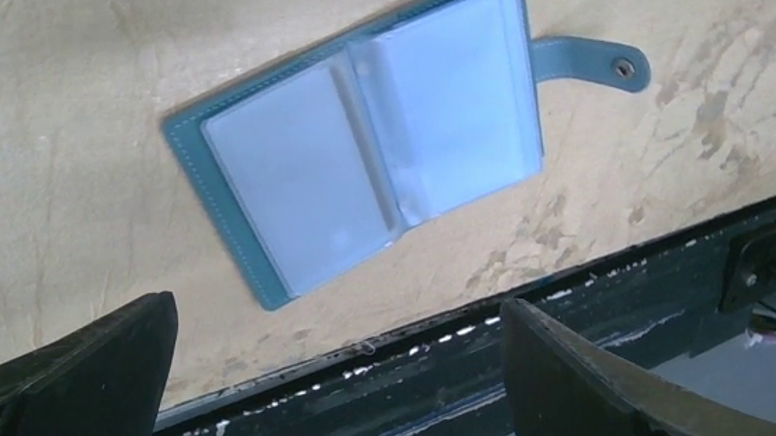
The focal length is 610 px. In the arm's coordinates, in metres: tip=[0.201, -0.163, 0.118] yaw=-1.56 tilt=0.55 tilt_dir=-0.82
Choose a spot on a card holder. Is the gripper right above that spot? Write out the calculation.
Card holder: pixel (380, 129)
Where the gripper would land: (232, 158)
Offset right in the image ≈ 0.063 m
Offset up in the image ≈ 0.002 m
Image right, in the arm's axes = (cos(yaw), sin(yaw)) = (cos(-1.56), sin(-1.56)) = (0.011, -1.000)
Image up, in the arm's axes = (-sin(yaw), cos(yaw)) = (1.000, 0.011)
Move = offset right × image right + offset up × image up = 0.063 × (0.011, -1.000) + 0.002 × (1.000, 0.011) = (0.003, -0.063) m
Target = tip + move = (0.201, -0.163) + (0.003, -0.063) = (0.204, -0.226) m
Distance to move = √(0.003² + (-0.063)²) = 0.063 m
Lined up (within 0.02 m)? 0.063 ≥ 0.02, so no
